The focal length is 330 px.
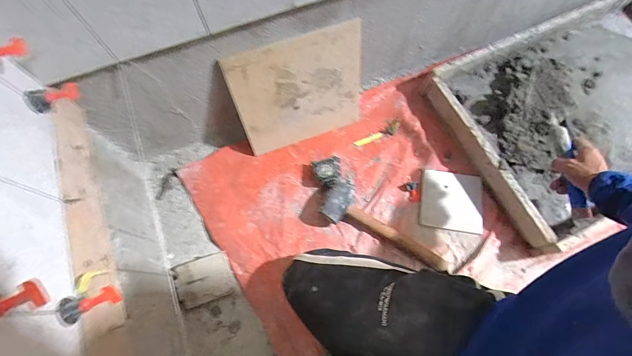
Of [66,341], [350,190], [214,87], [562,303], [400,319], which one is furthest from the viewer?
[350,190]

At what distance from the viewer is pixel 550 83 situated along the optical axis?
63.9 centimetres

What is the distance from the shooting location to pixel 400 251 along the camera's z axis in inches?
30.60

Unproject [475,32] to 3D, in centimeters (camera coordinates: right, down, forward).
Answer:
(42.6, -38.8, 88.1)

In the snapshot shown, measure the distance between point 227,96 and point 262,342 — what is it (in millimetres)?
548

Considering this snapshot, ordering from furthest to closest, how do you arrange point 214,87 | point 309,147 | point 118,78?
point 309,147
point 214,87
point 118,78

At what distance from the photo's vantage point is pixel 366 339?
1.810 feet

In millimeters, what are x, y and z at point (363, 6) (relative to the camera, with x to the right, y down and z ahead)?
(92, -333, 639)

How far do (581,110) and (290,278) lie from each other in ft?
2.805

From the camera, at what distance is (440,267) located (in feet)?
2.513

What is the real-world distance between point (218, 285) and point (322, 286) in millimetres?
258

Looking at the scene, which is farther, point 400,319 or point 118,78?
point 118,78

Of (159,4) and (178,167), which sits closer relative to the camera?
(159,4)

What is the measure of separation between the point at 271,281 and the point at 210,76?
1.528 feet

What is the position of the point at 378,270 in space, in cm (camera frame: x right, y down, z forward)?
(11.3, 16.8, 59.7)

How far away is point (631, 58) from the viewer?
0.912 metres

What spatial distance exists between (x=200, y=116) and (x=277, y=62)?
0.738 ft

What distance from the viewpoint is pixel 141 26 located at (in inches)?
19.03

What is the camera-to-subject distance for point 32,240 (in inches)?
14.63

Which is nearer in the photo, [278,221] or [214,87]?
[214,87]

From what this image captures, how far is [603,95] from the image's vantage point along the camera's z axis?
88.2 cm

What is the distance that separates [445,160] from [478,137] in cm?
9.4

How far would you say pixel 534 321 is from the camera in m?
0.342
